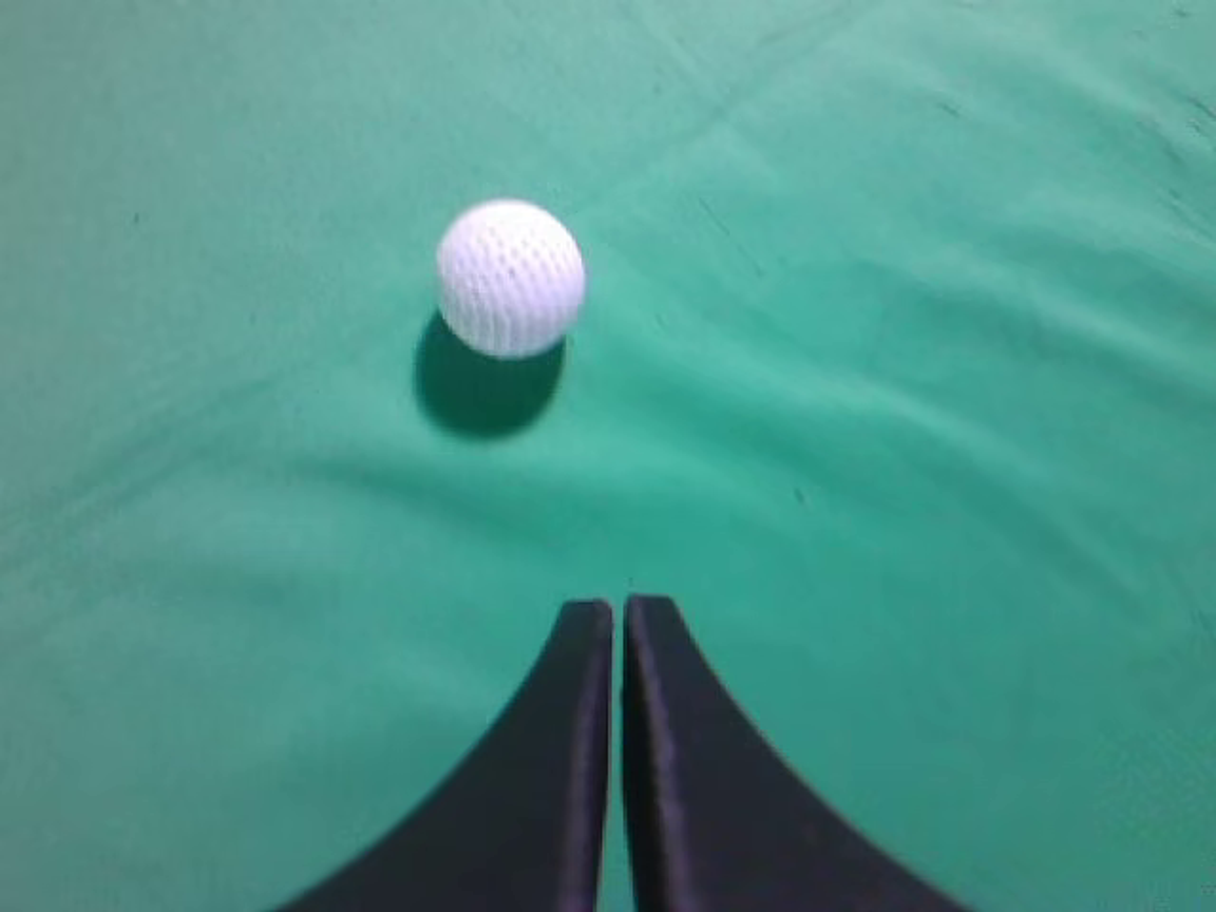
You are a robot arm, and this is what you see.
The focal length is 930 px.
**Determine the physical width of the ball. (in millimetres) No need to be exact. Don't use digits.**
Thirty-eight millimetres

